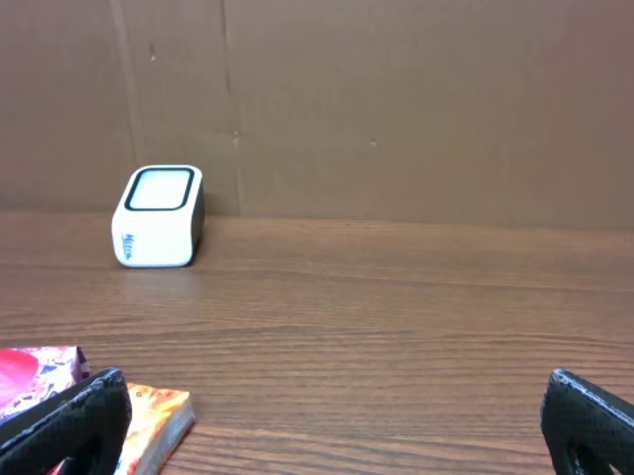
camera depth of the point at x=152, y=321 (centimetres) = 42.0
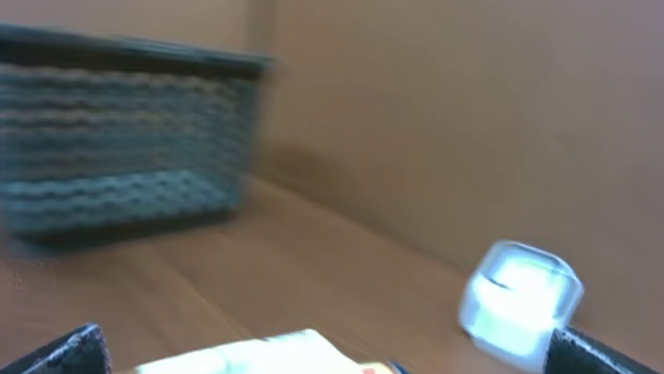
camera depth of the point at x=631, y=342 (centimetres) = 56.4
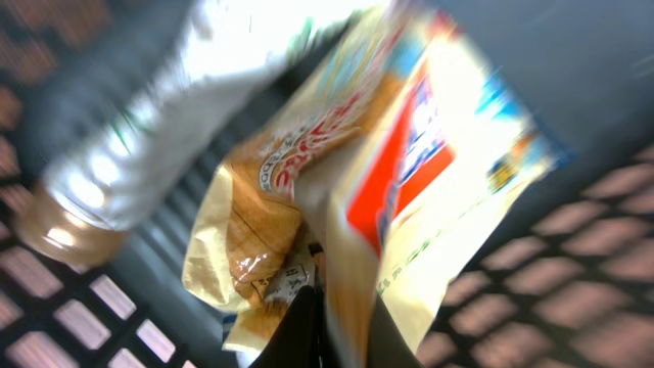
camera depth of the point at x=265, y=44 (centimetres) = 14.9
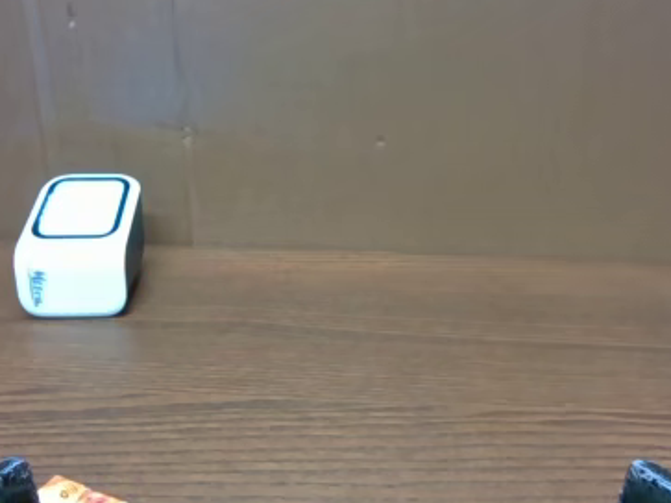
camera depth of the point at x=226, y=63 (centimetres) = 57.5
